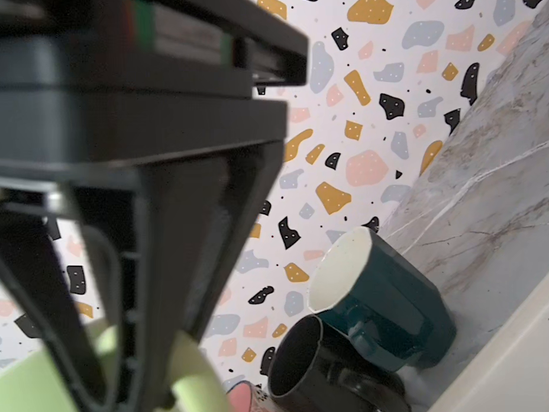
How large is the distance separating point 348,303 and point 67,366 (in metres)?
0.248

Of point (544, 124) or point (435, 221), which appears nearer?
point (544, 124)

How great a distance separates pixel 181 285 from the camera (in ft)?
0.265

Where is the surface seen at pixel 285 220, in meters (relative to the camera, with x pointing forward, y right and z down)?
(0.611, 0.015, 0.023)

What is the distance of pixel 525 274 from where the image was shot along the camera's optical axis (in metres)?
0.329

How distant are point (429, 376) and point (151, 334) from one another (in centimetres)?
33.2

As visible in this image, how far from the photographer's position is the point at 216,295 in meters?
0.102

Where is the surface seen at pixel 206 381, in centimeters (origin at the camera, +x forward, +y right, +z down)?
(10.2, -1.8, 4.3)

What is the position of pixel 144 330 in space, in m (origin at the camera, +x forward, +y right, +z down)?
(0.080, -0.027, 0.024)

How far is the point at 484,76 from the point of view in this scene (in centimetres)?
60.7

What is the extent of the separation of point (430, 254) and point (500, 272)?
0.100 meters

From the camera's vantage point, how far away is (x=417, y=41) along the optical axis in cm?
59.1

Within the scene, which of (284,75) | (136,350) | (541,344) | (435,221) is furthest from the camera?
(435,221)

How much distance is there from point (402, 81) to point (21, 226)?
0.588m

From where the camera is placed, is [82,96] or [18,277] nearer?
[82,96]

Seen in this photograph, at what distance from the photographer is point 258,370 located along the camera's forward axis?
64.2 centimetres

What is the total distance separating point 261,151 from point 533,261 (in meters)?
0.322

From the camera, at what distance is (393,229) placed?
1.815 ft

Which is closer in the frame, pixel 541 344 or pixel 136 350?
pixel 136 350

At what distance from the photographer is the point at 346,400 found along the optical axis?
33.2cm

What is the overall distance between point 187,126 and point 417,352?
1.023 ft

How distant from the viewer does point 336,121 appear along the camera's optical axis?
1.957 ft

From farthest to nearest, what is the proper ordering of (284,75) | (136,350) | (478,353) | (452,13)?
1. (452,13)
2. (478,353)
3. (284,75)
4. (136,350)
